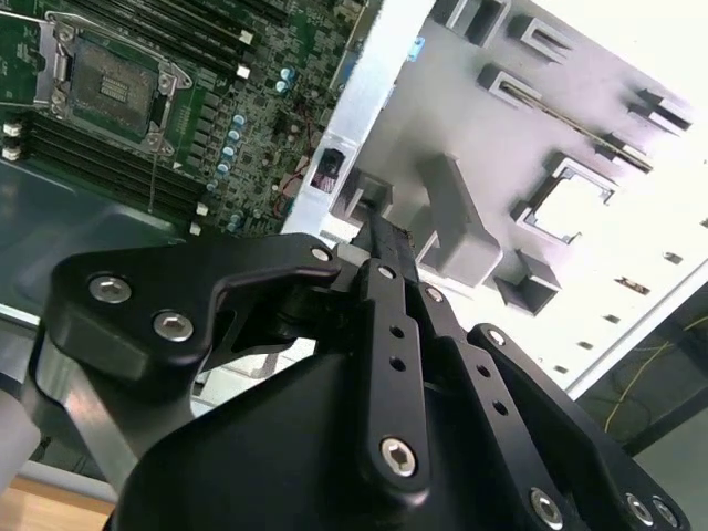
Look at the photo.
closest between the point at (565,266) and the point at (89,402)	the point at (89,402)
the point at (287,231) range from camera	207 millimeters
sensor-to-point at (623,443) distance	1757 millimeters
point-to-point distance the point at (287,231)–the point at (545,197)	240 millimeters
depth reading for the point at (683,246)	393 millimeters
Euclidean distance the point at (436,70) to the point at (565,266)	218 millimeters
the point at (436,70) depth	318 millimeters
camera range to the point at (545,197)	352 millimeters
